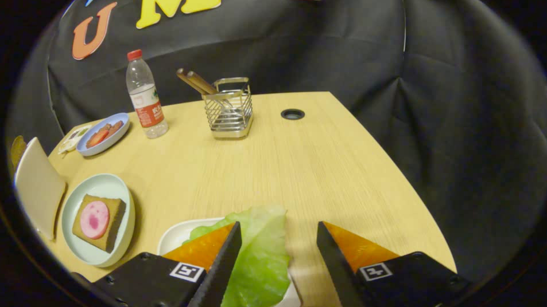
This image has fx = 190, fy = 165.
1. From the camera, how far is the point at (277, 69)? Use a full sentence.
Along the camera's viewing axis, the point at (277, 69) is 61.1 centimeters out.
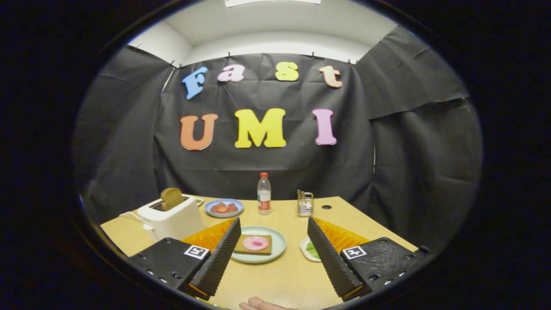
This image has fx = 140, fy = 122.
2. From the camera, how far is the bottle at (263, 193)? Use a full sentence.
Along the camera's viewing axis, the bottle at (263, 193) is 60.6 centimeters out.
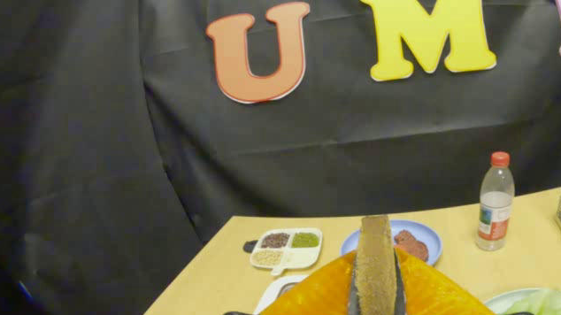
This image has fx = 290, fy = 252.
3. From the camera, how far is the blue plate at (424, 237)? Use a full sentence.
Along the camera's viewing axis, the blue plate at (424, 237) is 52.6 centimeters out.
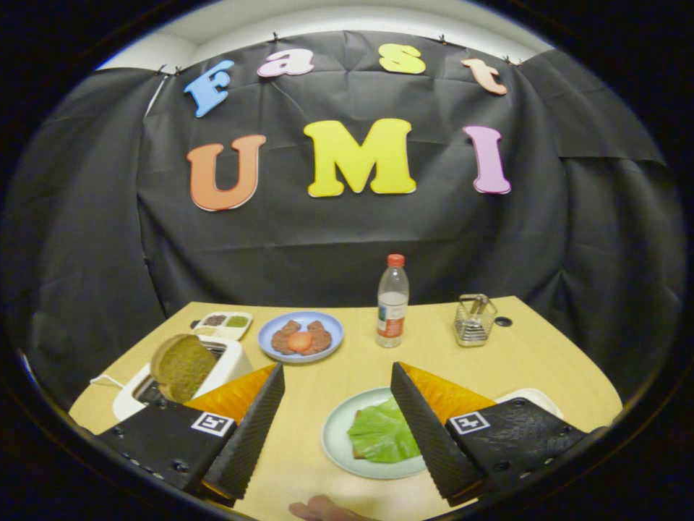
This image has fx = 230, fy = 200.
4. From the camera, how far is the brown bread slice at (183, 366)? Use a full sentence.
Along the camera's viewing axis, the brown bread slice at (183, 366) is 16.7 centimeters out.
